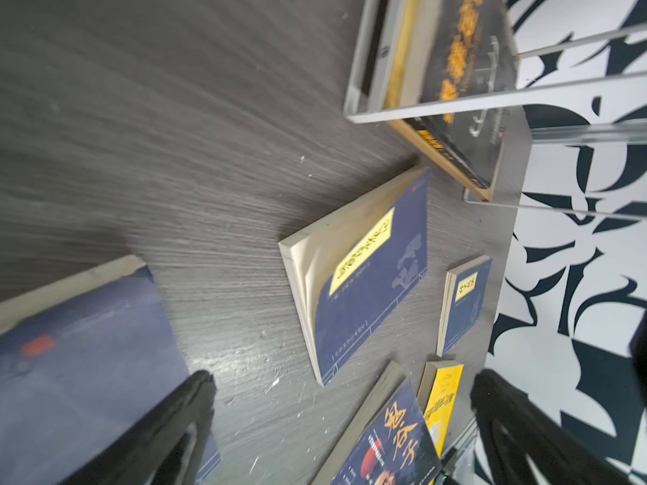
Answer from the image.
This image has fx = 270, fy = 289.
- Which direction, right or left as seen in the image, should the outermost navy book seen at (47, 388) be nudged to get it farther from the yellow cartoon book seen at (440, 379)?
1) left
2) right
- 1
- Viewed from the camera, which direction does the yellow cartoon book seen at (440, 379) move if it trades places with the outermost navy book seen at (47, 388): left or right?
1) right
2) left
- 2
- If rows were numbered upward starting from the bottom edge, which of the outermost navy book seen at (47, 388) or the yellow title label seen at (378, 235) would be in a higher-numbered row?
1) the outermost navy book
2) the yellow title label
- 2
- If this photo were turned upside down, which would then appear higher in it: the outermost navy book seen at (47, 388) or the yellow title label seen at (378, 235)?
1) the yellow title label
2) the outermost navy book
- 2
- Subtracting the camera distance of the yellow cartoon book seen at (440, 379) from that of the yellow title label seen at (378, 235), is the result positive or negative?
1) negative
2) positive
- 1
